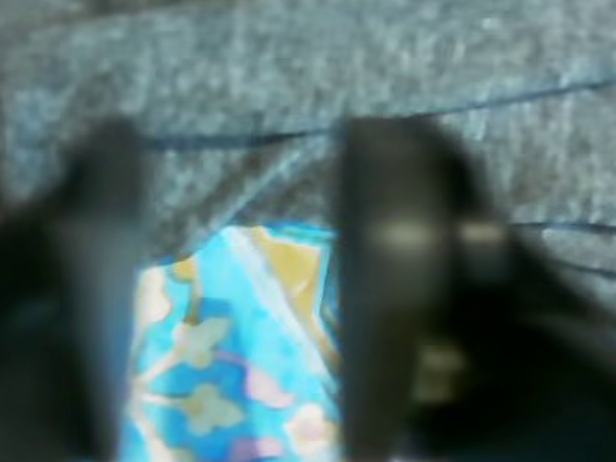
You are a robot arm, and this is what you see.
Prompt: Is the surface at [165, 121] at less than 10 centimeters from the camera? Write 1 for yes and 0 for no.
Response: 0

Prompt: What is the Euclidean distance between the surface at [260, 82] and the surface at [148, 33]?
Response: about 30 millimeters

